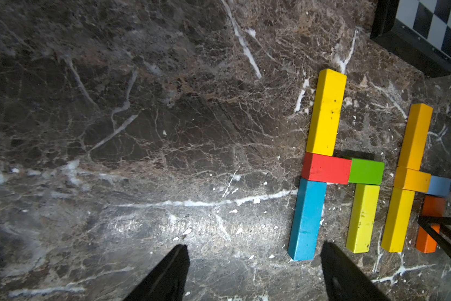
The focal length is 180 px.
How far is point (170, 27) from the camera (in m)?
0.159
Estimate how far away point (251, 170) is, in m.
0.199
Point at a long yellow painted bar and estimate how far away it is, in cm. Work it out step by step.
Pixel: (401, 201)
Edges: (390, 252), (404, 189)
Size in the image = sqrt((404 - 390)^2 + (252 - 189)^2) = 65 px
Real size: about 9.0 cm
Distance from the camera = focal length * real size / size in the image = 180 * 9.0 / 65 = 24.9 cm
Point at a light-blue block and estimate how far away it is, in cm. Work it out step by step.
Pixel: (309, 200)
Edges: (299, 260), (313, 181)
Size in the image = sqrt((313 - 299)^2 + (260 - 181)^2) = 80 px
Real size: about 8.8 cm
Distance from the camera = focal length * real size / size in the image = 180 * 8.8 / 80 = 19.8 cm
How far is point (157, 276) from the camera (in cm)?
7.1
